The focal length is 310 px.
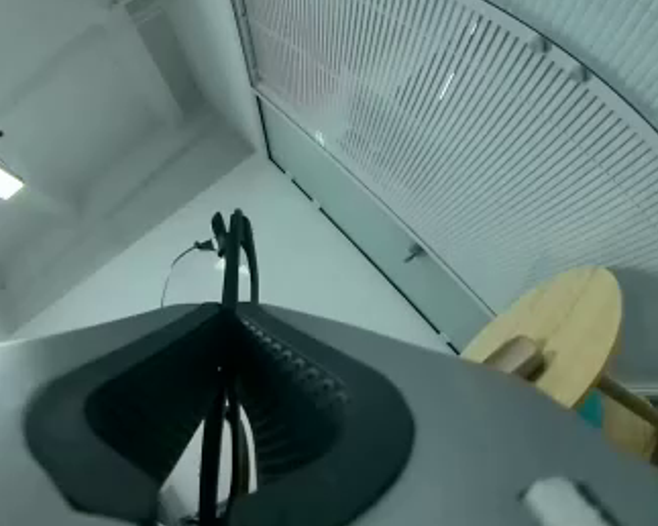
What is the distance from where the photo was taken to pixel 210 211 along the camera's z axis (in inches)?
98.11

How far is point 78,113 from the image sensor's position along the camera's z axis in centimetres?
170.1

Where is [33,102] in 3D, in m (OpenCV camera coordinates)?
(-2.091, -1.013, 1.330)

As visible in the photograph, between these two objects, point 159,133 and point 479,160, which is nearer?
point 479,160

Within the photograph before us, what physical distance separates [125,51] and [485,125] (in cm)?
238.4

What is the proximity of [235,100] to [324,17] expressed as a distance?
140.6 cm

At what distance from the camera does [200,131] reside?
2745 mm

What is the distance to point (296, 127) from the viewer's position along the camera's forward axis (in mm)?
1642

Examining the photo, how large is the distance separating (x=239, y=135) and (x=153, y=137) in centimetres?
92.8

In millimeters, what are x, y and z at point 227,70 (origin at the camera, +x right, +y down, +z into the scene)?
(-633, -1263, 1695)

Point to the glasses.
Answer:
[233, 247]

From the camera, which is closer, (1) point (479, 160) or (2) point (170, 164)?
(1) point (479, 160)

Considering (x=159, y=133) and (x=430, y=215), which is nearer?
(x=430, y=215)

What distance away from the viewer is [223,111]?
2464mm

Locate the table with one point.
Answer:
(571, 331)

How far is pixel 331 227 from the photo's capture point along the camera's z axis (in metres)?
2.51

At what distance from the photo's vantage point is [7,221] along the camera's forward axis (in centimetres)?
188.7

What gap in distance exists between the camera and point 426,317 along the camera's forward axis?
239.3 cm

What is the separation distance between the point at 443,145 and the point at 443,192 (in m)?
0.23
